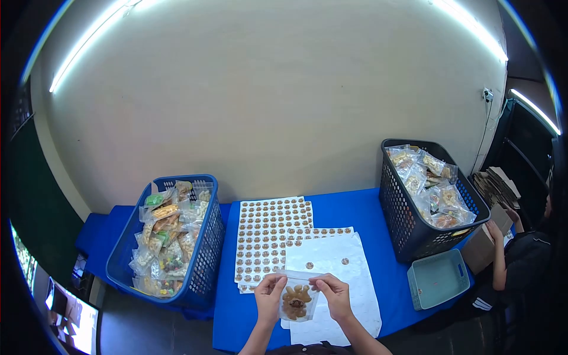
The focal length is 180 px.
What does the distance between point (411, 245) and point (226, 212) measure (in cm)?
93.2

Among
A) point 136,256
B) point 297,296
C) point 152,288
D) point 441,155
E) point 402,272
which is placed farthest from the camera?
point 441,155

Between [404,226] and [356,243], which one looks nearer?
[404,226]

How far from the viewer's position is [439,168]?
65.3 centimetres

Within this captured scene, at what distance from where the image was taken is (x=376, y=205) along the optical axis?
36.80 inches

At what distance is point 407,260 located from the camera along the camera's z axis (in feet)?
2.009

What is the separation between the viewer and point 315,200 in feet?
3.309

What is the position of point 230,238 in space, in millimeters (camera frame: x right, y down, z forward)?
(-272, 278, 808)

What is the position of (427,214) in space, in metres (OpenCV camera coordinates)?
(0.515, 0.126, 0.512)

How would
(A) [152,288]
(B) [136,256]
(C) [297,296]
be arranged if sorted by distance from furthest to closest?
(B) [136,256] → (A) [152,288] → (C) [297,296]

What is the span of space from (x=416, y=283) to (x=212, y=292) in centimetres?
83.1

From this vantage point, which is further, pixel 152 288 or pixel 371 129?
pixel 371 129

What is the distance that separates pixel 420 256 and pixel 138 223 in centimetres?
124.3

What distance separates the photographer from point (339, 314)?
0.275 meters

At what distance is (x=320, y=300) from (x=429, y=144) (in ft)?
3.210

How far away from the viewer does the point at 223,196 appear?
1.022 metres

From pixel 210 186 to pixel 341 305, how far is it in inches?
26.77

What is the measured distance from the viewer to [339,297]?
0.966 ft

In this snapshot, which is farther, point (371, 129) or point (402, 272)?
point (371, 129)

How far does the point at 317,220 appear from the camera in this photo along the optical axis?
0.896m

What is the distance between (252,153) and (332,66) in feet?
1.805

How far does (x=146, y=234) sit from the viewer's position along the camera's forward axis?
56.8 cm

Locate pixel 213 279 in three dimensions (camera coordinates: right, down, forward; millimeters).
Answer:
(-295, 400, 607)
